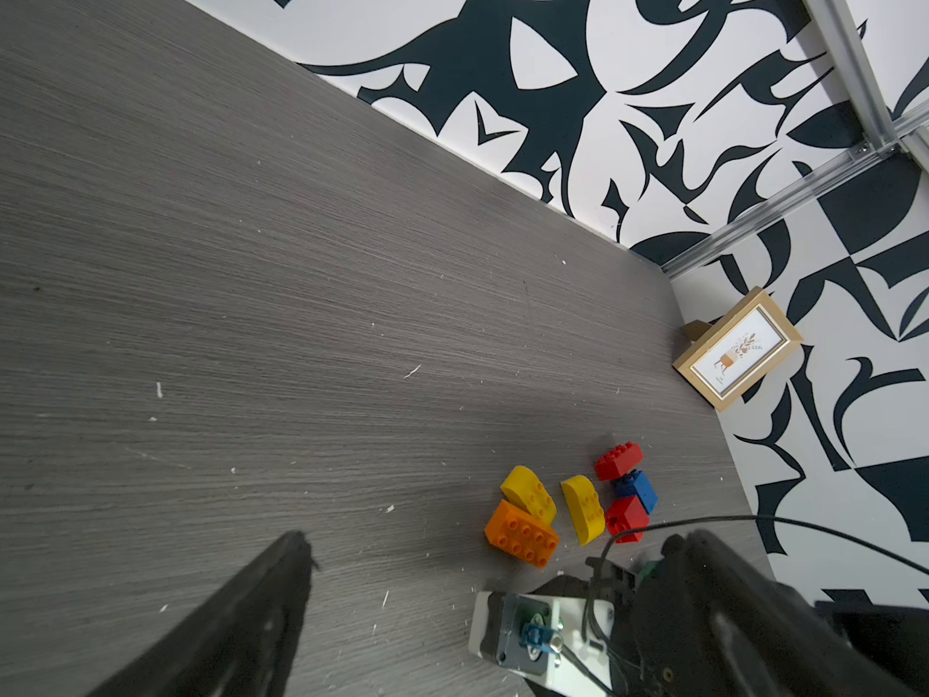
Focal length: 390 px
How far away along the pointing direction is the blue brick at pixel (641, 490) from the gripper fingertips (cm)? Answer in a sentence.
The blue brick at pixel (641, 490) lies ahead of the gripper tips, along the gripper axis, by 28cm.
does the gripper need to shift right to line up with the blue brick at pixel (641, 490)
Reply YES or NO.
YES.
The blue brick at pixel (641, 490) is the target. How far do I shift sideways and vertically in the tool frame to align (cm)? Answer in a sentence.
To line the gripper up with the blue brick at pixel (641, 490) in its own frame, it should move 18cm right and 28cm down.
